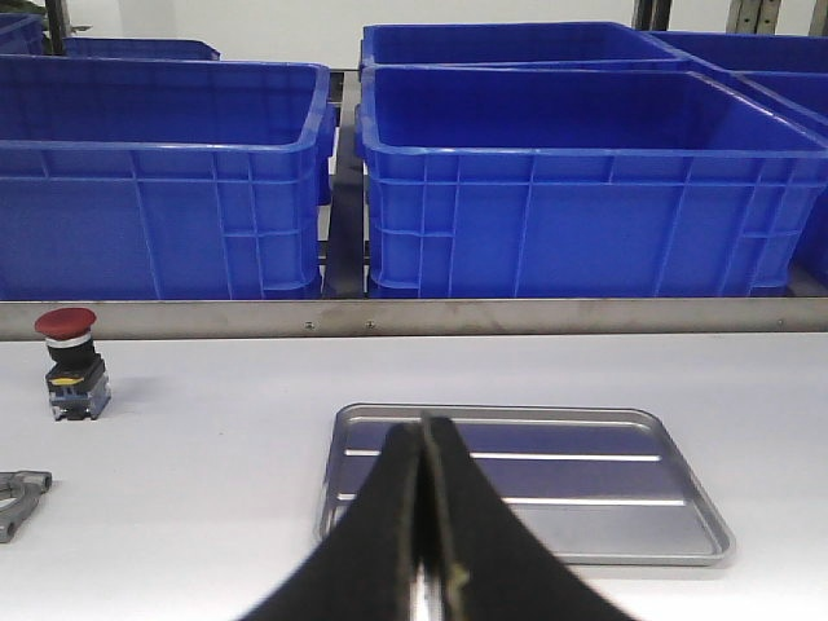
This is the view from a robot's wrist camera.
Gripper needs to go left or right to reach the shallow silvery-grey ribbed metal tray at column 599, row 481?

right

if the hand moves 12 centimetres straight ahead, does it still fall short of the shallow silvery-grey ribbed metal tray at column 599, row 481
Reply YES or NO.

YES

